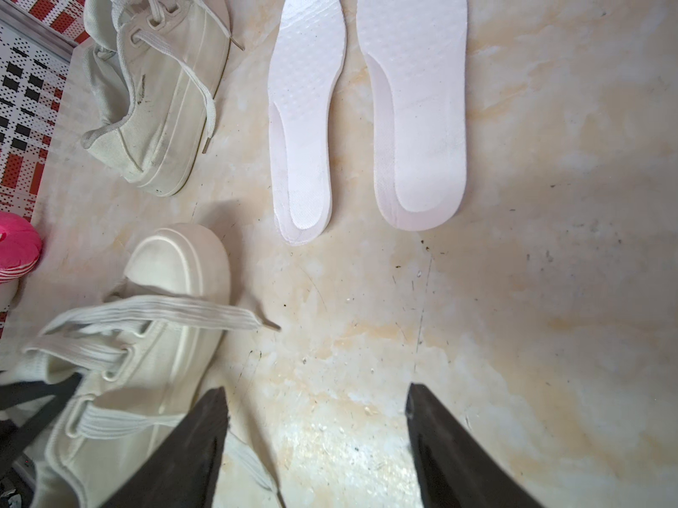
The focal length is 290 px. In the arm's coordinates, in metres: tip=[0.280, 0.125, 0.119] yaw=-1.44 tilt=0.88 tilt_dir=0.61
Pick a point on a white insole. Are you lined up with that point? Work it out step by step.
White insole: at (412, 32)
Spot straight below the gripper: (395, 377)
Gap right in the picture ~ 0.034 m
Gap up in the picture ~ 0.238 m
Picture right, in the arm's axes = (cos(yaw), sin(yaw)) = (cos(-1.44), sin(-1.44)) = (0.130, -0.991)
Picture up, in the arm's axes = (-sin(yaw), cos(yaw)) = (0.991, 0.130)
Move = gap right * picture right + gap up * picture up = 0.034 * (0.130, -0.991) + 0.238 * (0.991, 0.130) = (0.240, -0.003) m
Target = tip + move = (0.280, 0.125) + (0.240, -0.003) = (0.520, 0.122) m
Distance to move = sqrt(0.240**2 + (-0.003)**2) = 0.240 m
Lined up (within 0.02 m)? 0.240 >= 0.02, so no
